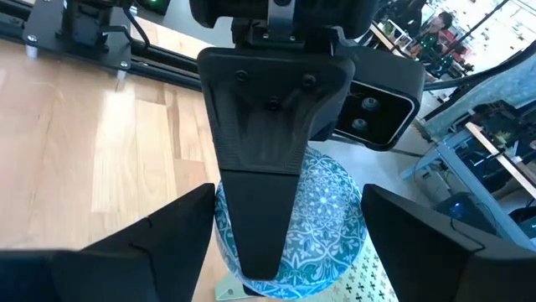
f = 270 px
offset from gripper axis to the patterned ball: Right 1.2 centimetres, down 1.1 centimetres
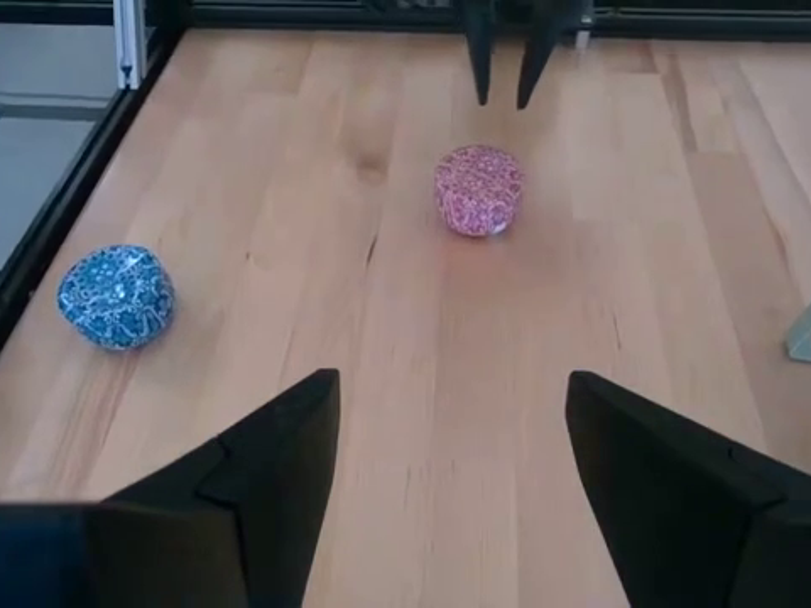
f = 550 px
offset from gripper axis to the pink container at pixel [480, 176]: Right 3.8 centimetres, up 0.4 centimetres
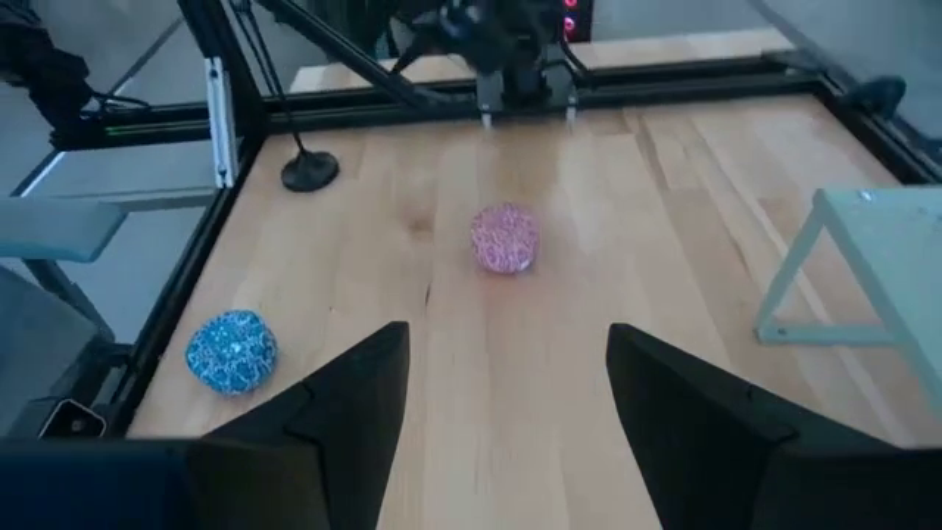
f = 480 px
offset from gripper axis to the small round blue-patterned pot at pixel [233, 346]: Left 19.1 centimetres, down 13.2 centimetres
